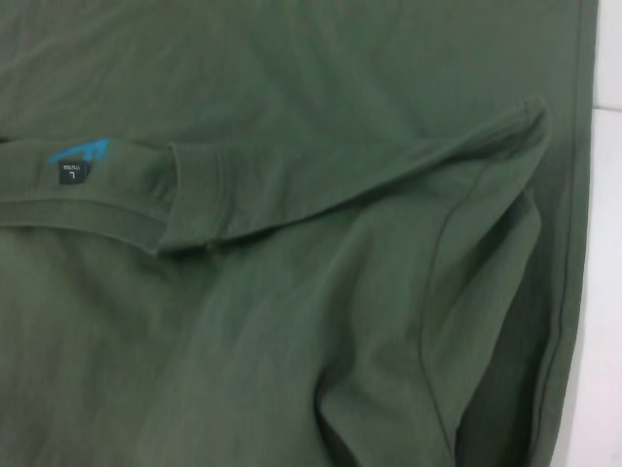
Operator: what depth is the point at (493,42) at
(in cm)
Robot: 34cm
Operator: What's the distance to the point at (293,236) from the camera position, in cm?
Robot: 29cm
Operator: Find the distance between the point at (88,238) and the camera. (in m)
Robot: 0.31m
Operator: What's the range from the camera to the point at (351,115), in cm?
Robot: 33cm
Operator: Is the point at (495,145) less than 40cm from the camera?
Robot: yes
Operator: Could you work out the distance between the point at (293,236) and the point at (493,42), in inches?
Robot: 7in
